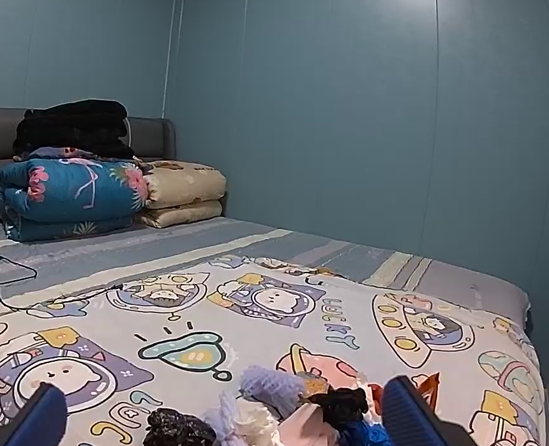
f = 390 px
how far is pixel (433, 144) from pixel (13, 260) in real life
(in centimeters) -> 186
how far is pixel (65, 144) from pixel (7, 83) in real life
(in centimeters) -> 70
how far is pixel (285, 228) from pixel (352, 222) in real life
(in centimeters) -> 41
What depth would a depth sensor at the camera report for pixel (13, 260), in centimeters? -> 116
